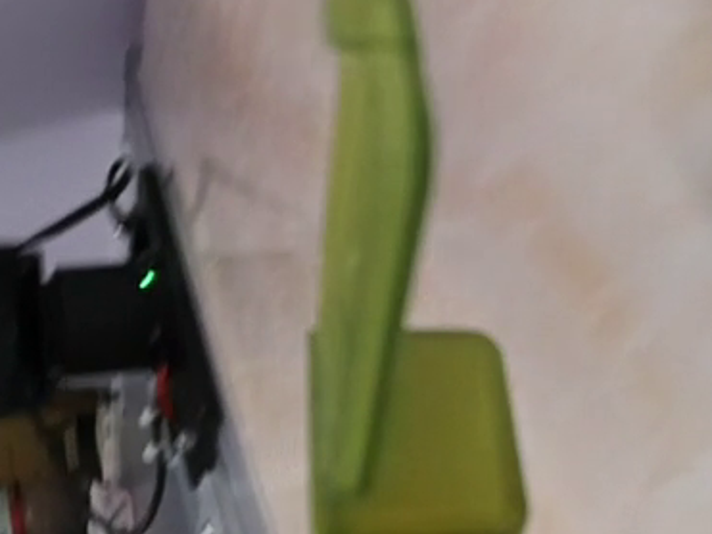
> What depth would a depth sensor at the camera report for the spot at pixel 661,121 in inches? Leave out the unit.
5.9
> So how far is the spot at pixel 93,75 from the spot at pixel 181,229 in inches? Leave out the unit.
9.7
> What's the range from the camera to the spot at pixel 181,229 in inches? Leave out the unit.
20.7
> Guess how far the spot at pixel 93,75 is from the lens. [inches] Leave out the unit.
28.1
